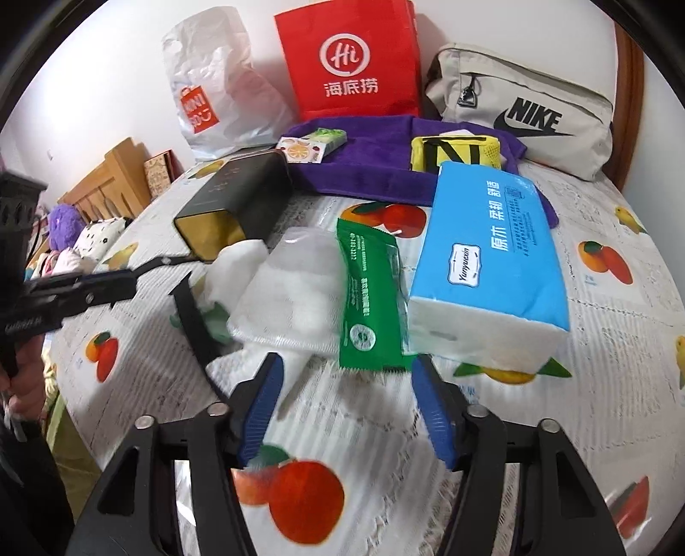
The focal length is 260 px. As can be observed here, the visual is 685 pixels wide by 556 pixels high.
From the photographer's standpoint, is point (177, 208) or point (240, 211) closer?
point (240, 211)

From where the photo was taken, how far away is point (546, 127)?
259mm

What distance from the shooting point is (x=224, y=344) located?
0.553 ft

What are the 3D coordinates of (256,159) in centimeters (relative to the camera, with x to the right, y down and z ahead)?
(-9.6, -13.8, 24.2)

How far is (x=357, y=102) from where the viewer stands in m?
0.377

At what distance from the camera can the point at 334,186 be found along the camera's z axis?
0.271m

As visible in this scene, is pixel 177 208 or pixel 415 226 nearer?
pixel 415 226

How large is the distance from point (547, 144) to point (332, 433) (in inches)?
18.31

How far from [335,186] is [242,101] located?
295mm

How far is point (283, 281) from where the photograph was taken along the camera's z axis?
0.538 feet

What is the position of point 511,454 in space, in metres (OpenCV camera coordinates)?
(0.051, 0.051, 0.059)

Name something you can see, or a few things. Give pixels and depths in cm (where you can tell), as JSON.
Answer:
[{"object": "blue tissue pack", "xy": [492, 257], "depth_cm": 12.1}, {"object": "purple towel", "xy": [364, 171], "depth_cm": 24.6}, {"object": "table", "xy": [600, 428]}, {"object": "green-topped wipes pack", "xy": [317, 295], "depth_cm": 16.2}]

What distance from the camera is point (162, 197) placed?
0.407m

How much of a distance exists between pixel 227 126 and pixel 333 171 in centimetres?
30.1

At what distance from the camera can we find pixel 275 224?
0.264 m

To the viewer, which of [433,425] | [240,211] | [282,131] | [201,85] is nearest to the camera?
[433,425]

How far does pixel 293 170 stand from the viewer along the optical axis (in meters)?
0.274

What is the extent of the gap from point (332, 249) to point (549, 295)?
0.465ft
